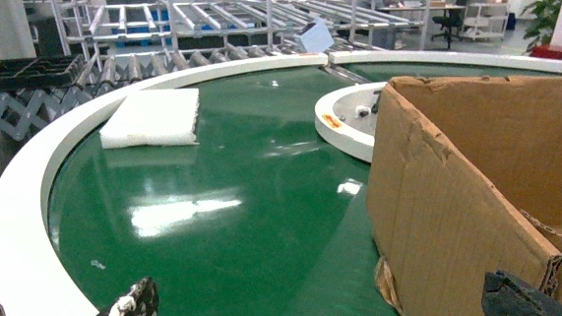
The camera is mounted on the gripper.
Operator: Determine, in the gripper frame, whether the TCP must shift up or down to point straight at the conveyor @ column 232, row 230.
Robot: down
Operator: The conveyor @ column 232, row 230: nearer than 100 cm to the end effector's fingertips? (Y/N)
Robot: Y
